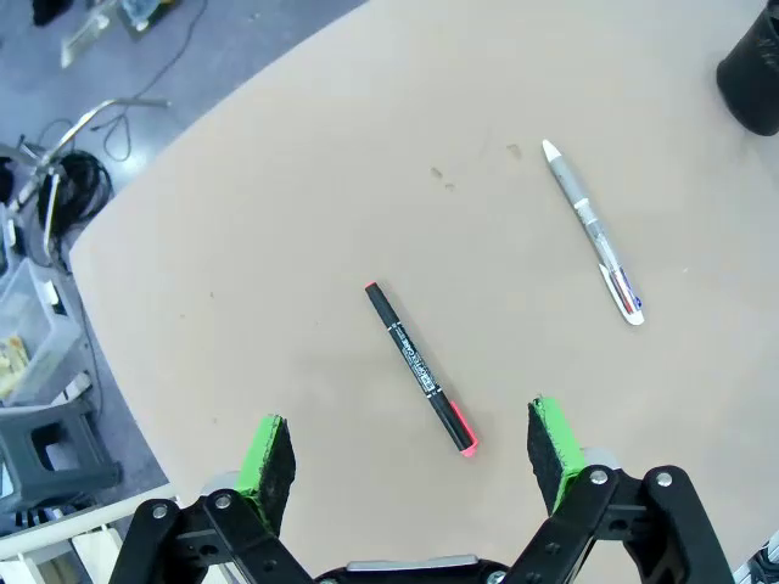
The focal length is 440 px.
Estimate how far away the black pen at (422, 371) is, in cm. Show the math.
Real size ~ 13.1 cm
Edges: (370, 285), (473, 453)
Apparent size = sqrt((473 - 370)**2 + (453 - 285)**2) = 197 px
Depth = focal length * real size / apparent size = 440 * 13.1 / 197 = 29.3 cm
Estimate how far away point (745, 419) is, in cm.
24.7
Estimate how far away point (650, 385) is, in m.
0.265
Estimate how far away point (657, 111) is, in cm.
27.7
